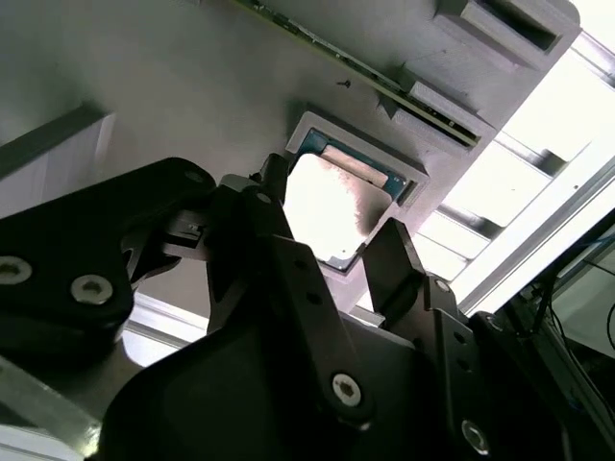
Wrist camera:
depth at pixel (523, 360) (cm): 10.0
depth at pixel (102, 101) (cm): 15.3
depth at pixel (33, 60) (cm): 14.5
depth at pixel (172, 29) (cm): 13.8
